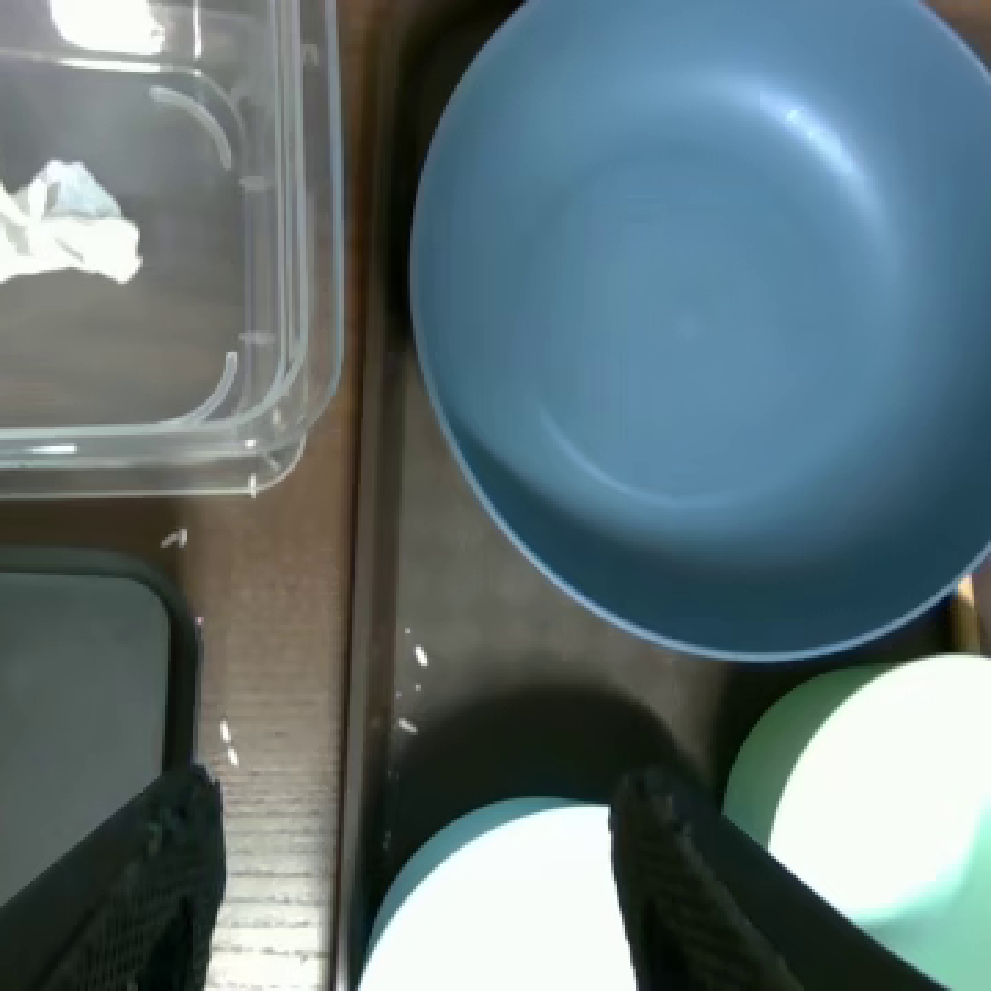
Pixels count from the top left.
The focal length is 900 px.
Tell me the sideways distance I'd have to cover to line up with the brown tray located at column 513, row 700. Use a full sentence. To line the gripper up with the brown tray, it needs to move 0.031 meters right.
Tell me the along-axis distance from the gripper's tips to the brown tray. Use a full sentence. In the gripper's forward direction, the gap from the tips to the brown tray measures 0.153 meters.
